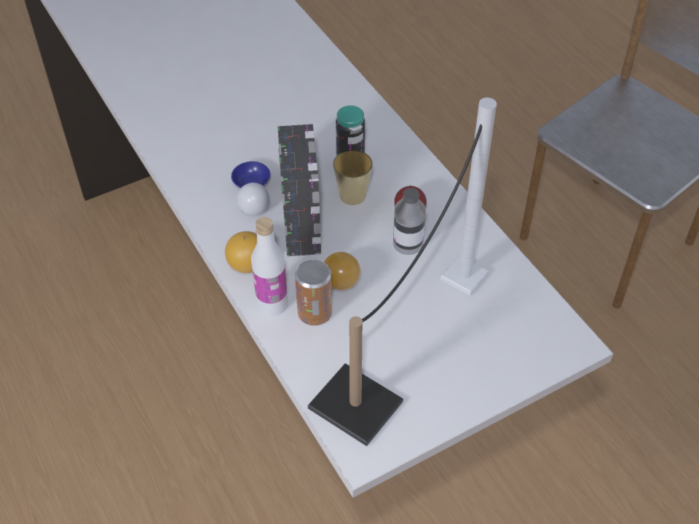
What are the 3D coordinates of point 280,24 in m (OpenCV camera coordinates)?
(-0.171, -0.590, 2.479)

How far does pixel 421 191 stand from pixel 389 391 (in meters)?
0.460

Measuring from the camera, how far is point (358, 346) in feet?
5.300

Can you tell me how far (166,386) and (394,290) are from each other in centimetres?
143.0

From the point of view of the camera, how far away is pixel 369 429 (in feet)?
5.658

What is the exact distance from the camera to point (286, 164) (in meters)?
1.859

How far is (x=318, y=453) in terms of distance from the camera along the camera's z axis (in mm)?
2770

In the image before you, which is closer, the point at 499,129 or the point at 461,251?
the point at 461,251

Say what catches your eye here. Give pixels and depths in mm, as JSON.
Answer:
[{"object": "can", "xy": [314, 292], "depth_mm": 1804}, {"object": "ball", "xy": [253, 199], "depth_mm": 2018}]

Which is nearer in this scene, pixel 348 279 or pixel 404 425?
pixel 404 425

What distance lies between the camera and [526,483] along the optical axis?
8.890 feet

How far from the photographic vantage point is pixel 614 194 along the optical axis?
11.161 feet

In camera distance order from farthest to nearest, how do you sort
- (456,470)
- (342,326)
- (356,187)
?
(456,470)
(356,187)
(342,326)

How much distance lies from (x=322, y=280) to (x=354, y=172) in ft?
1.221

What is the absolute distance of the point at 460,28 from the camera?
13.101ft

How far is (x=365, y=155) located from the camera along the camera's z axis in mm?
2051

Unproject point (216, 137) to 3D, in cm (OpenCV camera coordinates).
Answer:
(-29.5, -27.5, 221.7)

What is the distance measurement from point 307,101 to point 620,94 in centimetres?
118.9
